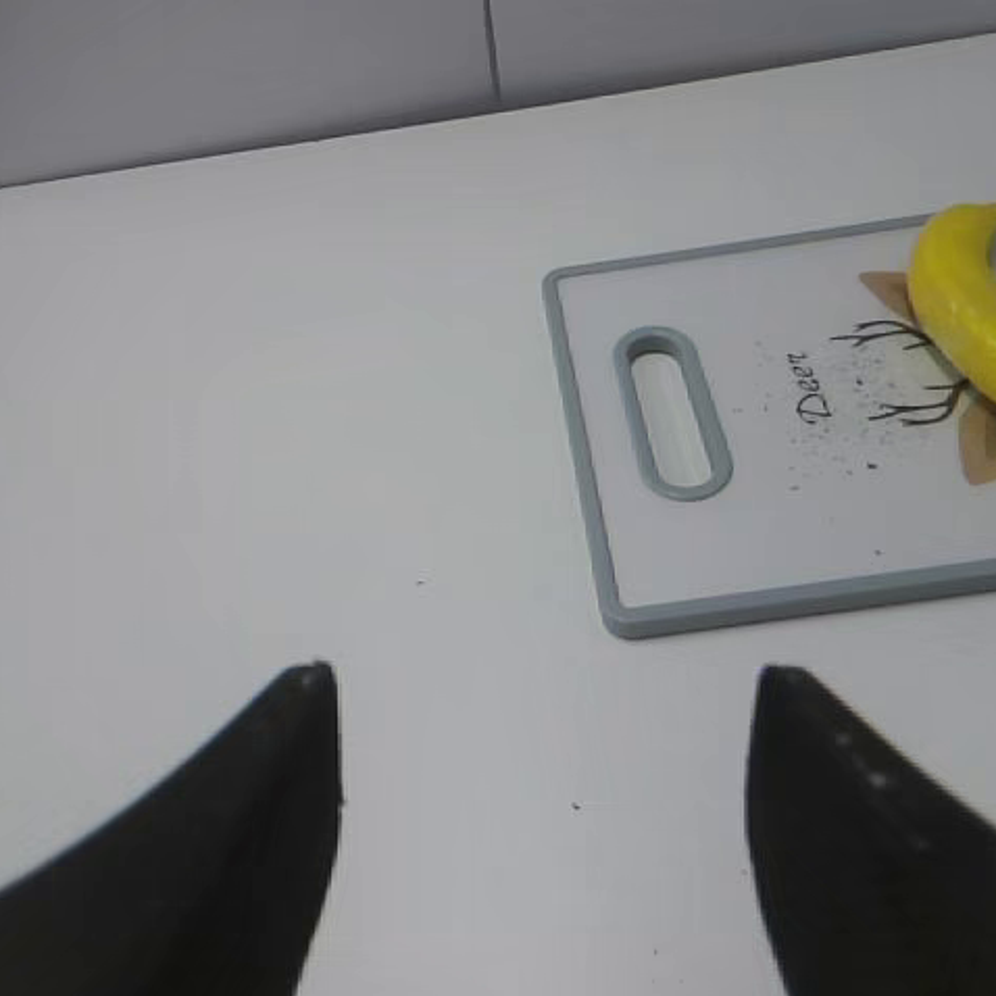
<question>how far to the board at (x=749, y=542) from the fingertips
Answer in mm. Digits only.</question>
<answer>312</answer>
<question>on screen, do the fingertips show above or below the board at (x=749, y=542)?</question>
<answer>below</answer>
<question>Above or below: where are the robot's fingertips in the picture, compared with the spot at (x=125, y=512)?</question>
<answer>below</answer>
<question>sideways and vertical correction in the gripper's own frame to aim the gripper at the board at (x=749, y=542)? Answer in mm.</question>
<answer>88 to the right; 103 down</answer>
